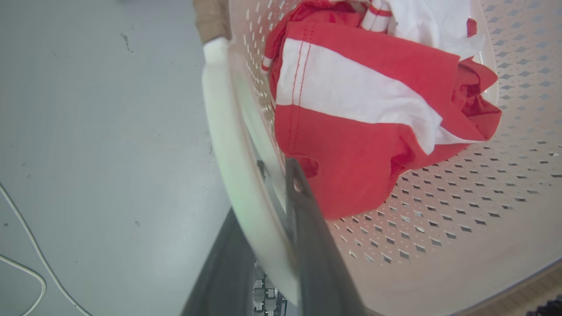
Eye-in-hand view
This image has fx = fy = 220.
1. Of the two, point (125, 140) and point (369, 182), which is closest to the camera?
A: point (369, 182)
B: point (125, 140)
A
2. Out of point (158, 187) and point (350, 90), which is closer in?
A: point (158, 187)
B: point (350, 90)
B
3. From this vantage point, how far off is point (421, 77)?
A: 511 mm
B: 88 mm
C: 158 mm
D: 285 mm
C
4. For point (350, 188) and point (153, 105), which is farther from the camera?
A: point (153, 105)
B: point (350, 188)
A
